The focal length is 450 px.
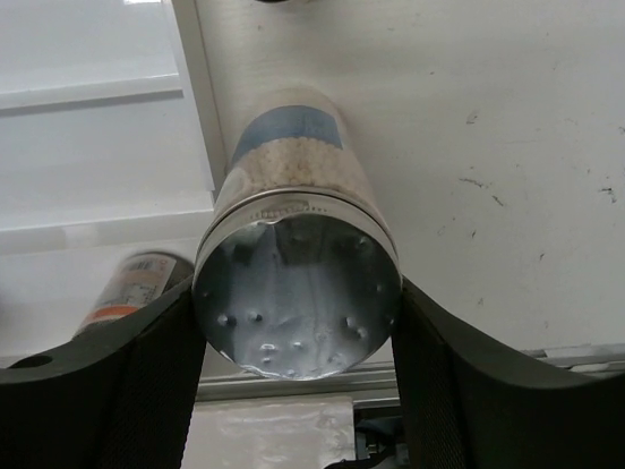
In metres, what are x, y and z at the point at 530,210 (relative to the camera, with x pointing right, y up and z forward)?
(0.136, 0.015, 0.273)

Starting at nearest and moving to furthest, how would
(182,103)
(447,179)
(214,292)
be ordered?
(214,292)
(182,103)
(447,179)

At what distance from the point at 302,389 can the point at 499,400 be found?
316mm

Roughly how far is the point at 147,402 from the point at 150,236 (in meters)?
0.196

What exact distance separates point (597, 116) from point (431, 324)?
215 mm

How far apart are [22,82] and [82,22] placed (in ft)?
0.155

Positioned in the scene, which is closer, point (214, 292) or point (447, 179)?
point (214, 292)

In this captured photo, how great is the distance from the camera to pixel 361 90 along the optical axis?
23.9 centimetres

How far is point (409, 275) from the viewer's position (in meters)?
0.297

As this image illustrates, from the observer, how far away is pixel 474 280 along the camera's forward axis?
0.979 ft

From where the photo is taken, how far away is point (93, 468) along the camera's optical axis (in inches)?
2.90

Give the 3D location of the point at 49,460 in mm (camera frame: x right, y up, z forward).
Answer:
(-38, -32, 64)

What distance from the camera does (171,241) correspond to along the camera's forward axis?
27.9cm

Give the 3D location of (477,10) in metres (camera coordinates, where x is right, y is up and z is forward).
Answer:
(0.083, 0.112, 0.219)

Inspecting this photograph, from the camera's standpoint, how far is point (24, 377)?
6.3 centimetres

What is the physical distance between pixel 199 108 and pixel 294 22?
0.066m

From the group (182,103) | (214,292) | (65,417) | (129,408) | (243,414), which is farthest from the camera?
(243,414)

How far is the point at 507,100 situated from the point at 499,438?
22.3cm

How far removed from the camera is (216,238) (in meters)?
0.115

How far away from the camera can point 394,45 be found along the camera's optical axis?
0.747ft

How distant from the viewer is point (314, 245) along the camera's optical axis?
113 millimetres

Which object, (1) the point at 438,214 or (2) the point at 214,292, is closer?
(2) the point at 214,292
